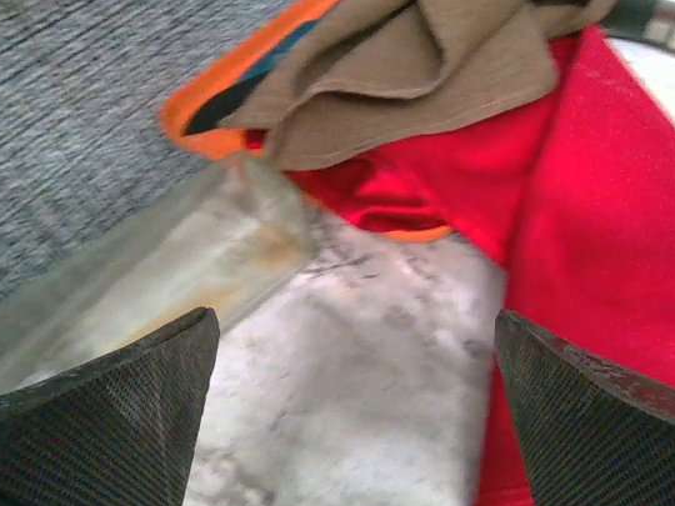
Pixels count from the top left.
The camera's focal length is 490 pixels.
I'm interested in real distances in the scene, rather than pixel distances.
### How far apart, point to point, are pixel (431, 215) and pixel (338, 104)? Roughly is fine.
Roughly 3 in.

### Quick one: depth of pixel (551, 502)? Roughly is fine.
Roughly 4 in.

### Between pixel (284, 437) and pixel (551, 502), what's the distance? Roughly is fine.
I get 5 in.

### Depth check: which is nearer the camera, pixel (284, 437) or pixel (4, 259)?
Pixel (284, 437) is nearer.

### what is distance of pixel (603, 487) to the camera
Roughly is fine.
3 in from the camera.

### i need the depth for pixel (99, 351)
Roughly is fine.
Close to 9 in.

